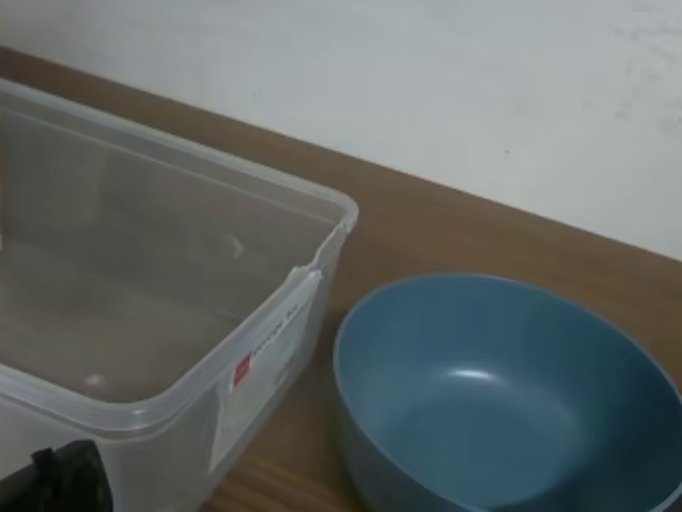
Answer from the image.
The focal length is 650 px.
[request] The gripper tips — how far from the blue bowl near (518, 453)?
[reply] About 267mm.
[request] Hey, is the container near (127, 338) within 700mm of your fingertips right now?
[reply] Yes.
